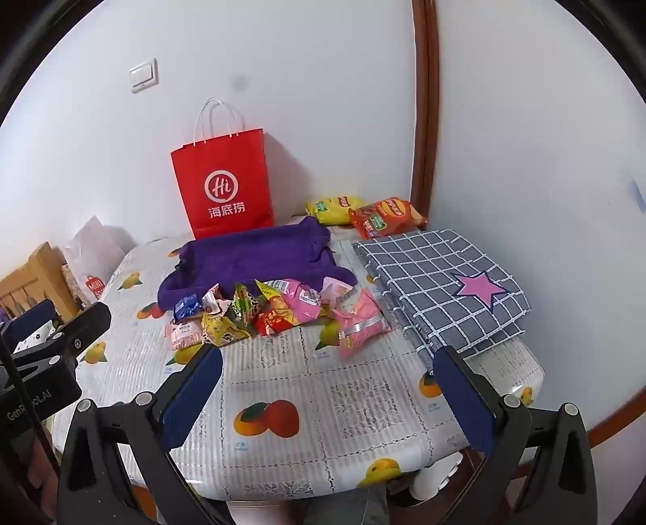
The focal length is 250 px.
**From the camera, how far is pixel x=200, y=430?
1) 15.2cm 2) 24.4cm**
2

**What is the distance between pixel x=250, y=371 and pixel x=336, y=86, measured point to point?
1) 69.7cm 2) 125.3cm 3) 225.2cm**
1

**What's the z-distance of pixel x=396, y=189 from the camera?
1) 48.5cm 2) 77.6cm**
2

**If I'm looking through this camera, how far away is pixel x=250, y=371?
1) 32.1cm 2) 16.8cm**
1

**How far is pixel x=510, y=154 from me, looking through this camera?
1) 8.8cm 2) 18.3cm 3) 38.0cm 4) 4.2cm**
3

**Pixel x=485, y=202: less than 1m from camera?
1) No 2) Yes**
2

